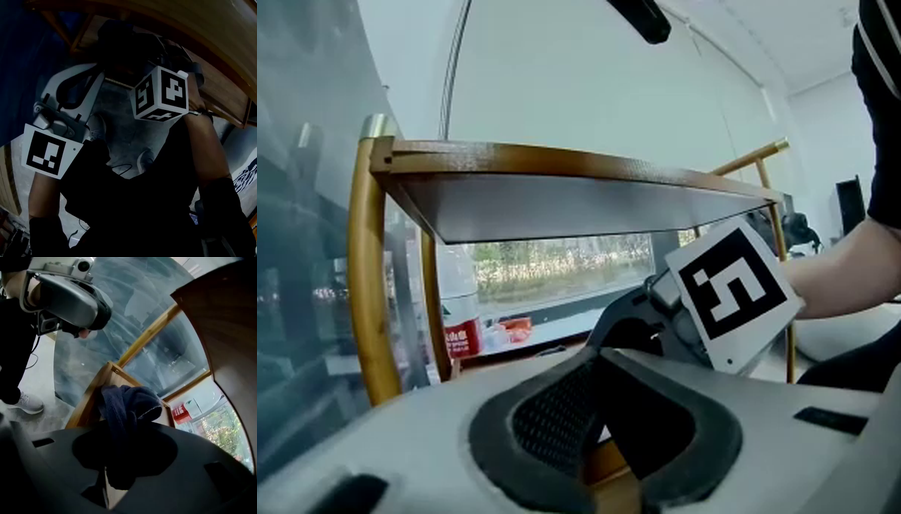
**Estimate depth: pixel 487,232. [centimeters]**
31.7

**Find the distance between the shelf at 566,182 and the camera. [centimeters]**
15.4

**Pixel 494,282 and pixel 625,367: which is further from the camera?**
pixel 494,282

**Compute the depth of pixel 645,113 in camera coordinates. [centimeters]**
93.8

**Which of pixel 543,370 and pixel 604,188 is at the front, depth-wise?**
pixel 543,370

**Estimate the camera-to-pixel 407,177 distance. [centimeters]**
10.6

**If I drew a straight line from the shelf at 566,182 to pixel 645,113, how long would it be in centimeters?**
107.3

